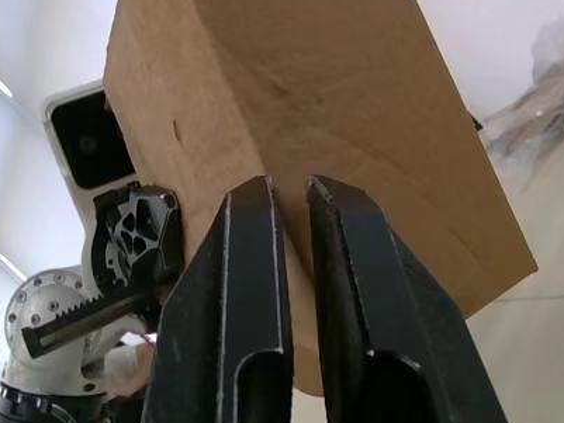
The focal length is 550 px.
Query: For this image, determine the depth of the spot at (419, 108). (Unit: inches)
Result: Around 5.1 inches.
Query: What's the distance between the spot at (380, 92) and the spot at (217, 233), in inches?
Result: Close to 2.6 inches.
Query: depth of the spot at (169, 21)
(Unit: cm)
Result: About 11.8 centimetres from the camera.
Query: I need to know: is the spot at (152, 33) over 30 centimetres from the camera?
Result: no
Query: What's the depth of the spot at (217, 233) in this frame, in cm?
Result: Approximately 7.5 centimetres.
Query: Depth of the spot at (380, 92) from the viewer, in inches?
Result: Approximately 4.9 inches.
